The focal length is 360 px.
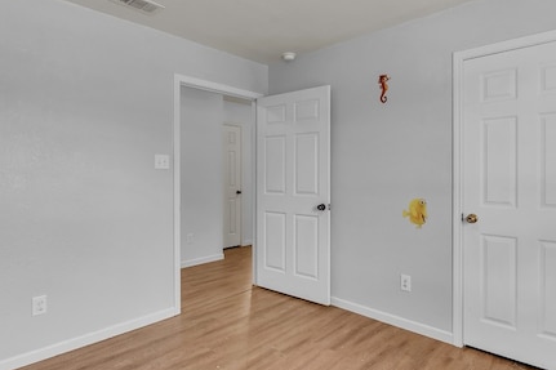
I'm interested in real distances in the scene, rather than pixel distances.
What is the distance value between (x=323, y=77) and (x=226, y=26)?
100 cm

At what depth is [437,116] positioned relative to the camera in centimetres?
259

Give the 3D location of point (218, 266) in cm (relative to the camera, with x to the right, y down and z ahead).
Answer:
(-76, 107, 485)

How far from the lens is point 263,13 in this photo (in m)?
2.66

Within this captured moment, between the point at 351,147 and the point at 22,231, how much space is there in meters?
2.47

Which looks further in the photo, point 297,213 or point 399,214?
point 297,213

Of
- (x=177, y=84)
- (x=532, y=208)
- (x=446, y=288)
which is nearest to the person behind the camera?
(x=532, y=208)

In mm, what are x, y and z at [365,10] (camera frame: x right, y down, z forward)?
(645, -1268, 2581)

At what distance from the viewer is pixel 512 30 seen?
7.33ft

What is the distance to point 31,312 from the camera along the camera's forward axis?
96.7 inches

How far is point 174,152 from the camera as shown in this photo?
3168 mm

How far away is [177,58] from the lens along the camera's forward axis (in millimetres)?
3157

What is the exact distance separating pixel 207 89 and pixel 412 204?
213cm

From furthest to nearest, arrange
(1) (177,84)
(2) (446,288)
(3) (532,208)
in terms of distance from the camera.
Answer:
(1) (177,84) > (2) (446,288) > (3) (532,208)

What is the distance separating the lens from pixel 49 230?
252cm

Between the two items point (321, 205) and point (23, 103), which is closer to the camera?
point (23, 103)

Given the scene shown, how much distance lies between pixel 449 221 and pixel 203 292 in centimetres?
250

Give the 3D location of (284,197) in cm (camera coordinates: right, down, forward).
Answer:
(8, 13, 361)

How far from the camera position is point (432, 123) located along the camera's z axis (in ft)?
8.61

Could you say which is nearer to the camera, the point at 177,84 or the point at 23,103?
the point at 23,103

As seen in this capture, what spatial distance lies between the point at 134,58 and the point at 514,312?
3.27 m

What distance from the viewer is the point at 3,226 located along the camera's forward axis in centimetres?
235

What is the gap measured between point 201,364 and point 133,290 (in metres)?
0.91
